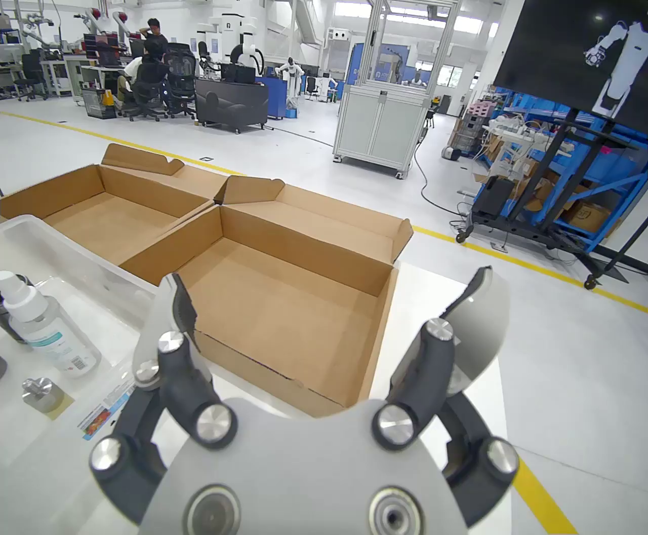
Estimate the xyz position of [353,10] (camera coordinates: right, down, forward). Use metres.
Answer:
(1.009, -6.297, 5.682)

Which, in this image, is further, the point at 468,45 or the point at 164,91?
the point at 468,45

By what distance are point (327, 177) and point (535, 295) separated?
2104 mm

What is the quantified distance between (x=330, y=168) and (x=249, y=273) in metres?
2.793

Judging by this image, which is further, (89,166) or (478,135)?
(478,135)

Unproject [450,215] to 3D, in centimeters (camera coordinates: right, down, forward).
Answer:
(127.4, -41.1, 220.8)

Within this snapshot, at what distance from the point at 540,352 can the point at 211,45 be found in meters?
5.268

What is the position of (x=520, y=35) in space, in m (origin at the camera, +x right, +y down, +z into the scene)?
(1.305, -1.413, 1.329)

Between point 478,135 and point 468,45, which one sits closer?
point 478,135

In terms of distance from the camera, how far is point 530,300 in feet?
4.600

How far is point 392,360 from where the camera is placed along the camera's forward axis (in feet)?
1.072

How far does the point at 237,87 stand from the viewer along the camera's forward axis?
3.424 metres

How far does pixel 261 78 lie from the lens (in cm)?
410.0

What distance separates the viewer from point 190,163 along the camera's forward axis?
2435 mm

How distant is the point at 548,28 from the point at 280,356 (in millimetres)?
2262

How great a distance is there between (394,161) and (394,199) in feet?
2.788

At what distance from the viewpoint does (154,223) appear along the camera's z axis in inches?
18.59

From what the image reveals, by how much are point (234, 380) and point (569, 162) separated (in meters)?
2.574

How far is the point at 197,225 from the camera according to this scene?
0.397 metres

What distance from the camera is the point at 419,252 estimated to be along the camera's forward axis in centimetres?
166.0

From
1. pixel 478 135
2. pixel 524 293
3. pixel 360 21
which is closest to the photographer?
pixel 524 293

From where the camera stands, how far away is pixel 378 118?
9.076 ft

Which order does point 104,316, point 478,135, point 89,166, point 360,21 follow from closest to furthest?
1. point 104,316
2. point 89,166
3. point 478,135
4. point 360,21
